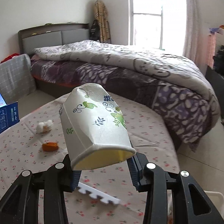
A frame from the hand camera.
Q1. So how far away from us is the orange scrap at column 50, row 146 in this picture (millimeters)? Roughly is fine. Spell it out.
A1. Three hundred one millimetres

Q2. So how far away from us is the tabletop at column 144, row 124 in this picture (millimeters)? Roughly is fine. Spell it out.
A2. Four hundred four millimetres

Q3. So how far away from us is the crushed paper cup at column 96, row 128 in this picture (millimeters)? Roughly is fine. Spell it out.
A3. Seventy-two millimetres

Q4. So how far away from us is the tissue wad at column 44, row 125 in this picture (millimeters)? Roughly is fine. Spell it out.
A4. Three hundred fifty-one millimetres

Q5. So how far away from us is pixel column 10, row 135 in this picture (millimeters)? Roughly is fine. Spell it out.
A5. Three hundred thirty-three millimetres

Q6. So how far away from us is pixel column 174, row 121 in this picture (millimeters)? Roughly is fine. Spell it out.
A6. Four hundred fifty-eight millimetres

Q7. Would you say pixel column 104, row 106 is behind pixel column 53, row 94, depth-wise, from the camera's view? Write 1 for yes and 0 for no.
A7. 0

